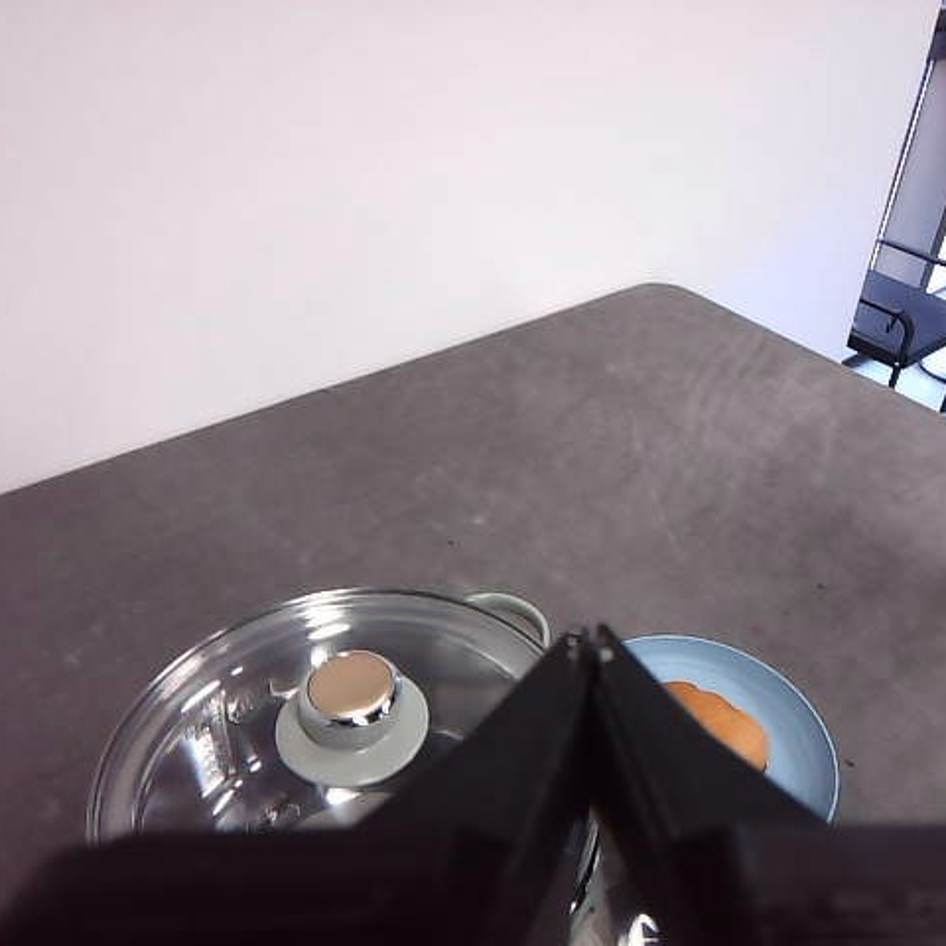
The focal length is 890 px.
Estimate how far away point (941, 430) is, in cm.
101.6
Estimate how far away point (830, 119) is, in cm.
143.9
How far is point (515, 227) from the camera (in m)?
1.080
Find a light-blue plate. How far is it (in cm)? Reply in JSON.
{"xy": [803, 769], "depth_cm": 62.0}
